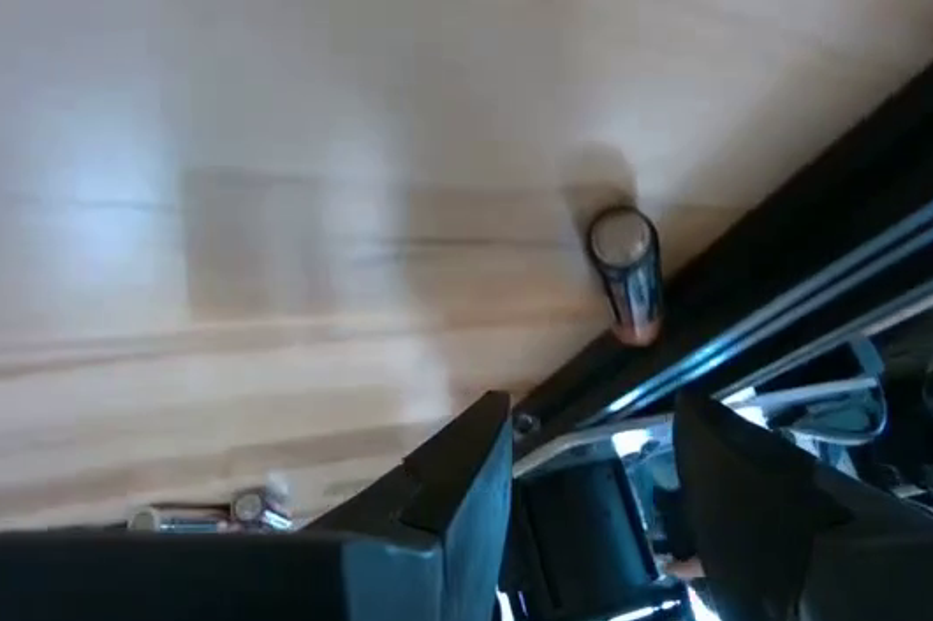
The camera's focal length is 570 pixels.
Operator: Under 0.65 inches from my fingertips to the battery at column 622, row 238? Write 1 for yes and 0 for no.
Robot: 0
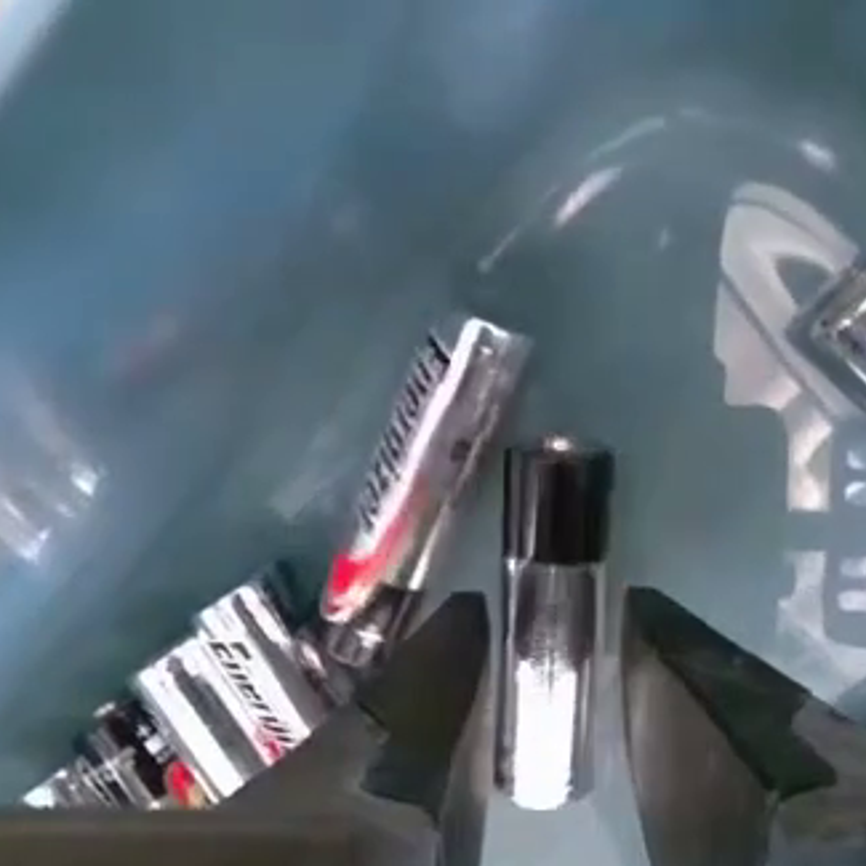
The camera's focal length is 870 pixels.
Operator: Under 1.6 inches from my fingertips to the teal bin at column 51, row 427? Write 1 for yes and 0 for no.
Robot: 0
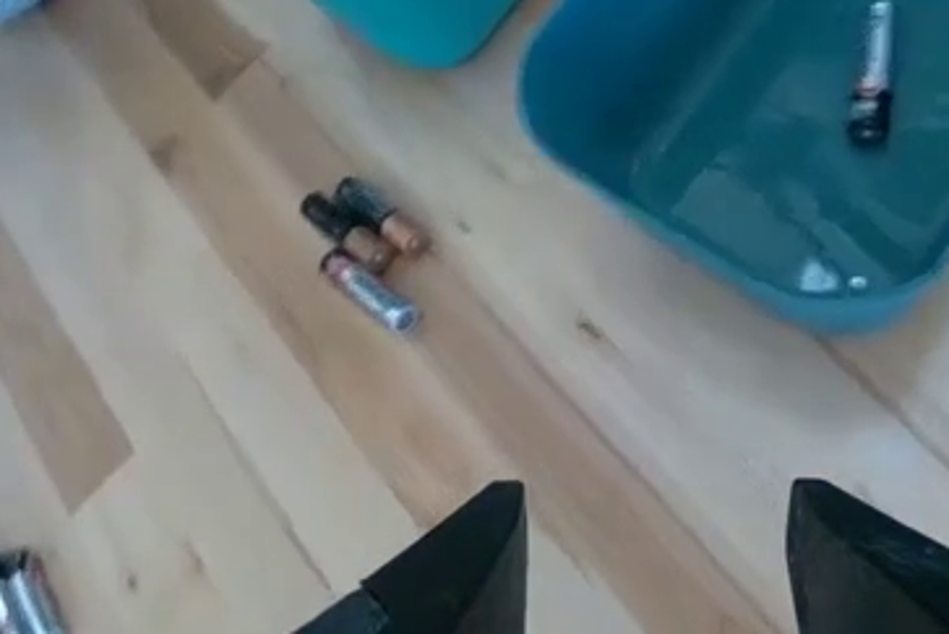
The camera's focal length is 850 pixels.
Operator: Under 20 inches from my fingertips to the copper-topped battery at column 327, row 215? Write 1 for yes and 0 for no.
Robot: 1
